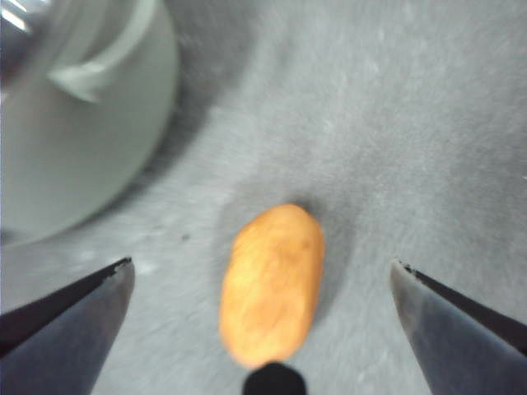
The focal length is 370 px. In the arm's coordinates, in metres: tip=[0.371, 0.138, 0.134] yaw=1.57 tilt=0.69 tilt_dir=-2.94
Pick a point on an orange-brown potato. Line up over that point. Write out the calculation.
Orange-brown potato: at (269, 292)
Spot straight below the gripper: (289, 281)
Gap right in the picture ≈ -0.010 m
Gap up in the picture ≈ -0.006 m
Picture right, in the arm's axes = (cos(yaw), sin(yaw)) = (cos(1.57), sin(1.57)) = (0.001, 1.000)
Picture up, in the arm's axes = (-sin(yaw), cos(yaw)) = (-1.000, 0.001)
Move = gap right × picture right + gap up × picture up = -0.010 × (0.001, 1.000) + (-0.006) × (-1.000, 0.001) = (0.006, -0.010) m
Target = tip + move = (0.371, 0.138) + (0.006, -0.010) = (0.377, 0.128) m
Length of the move = √(0.006² + (-0.010)²) = 0.012 m
Lined up to begin with (within 0.02 m)? 0.012 < 0.02, so yes
